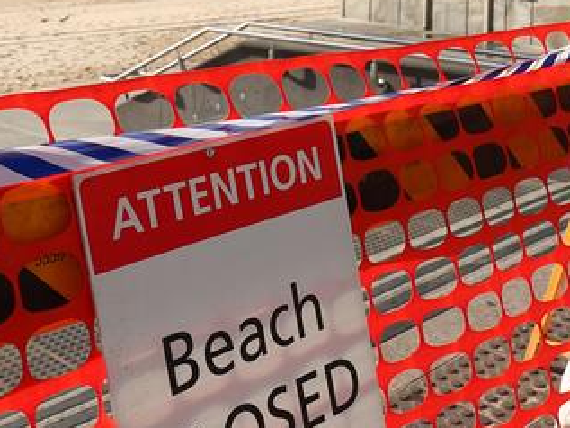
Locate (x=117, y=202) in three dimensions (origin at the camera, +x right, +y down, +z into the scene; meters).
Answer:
(-0.29, -0.02, 1.75)

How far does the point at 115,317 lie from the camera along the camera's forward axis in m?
1.73

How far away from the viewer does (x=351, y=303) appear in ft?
7.18

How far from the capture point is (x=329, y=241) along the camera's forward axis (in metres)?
2.15

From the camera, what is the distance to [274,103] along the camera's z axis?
32.4 feet

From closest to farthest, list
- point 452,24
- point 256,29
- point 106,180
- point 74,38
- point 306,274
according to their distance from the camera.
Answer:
point 106,180 → point 306,274 → point 256,29 → point 452,24 → point 74,38

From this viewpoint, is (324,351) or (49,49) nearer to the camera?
(324,351)

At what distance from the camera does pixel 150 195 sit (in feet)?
5.85

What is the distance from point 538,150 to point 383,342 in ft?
4.84

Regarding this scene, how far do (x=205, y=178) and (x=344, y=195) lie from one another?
413mm

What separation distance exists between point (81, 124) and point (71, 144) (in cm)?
991

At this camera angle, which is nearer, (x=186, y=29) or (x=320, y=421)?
(x=320, y=421)

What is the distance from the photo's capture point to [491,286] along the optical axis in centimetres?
279

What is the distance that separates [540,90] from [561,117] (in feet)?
0.40

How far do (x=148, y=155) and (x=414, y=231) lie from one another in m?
4.72

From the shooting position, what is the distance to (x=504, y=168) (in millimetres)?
2826

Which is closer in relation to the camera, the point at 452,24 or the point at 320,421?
the point at 320,421

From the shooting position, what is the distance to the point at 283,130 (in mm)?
2049

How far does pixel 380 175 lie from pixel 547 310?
91cm

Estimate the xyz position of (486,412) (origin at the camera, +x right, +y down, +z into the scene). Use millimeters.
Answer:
(722, 715, 3688)

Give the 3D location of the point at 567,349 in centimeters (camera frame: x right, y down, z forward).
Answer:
(83, 40, 304)

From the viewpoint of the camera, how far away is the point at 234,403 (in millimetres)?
1939

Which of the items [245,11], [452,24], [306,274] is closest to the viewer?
[306,274]
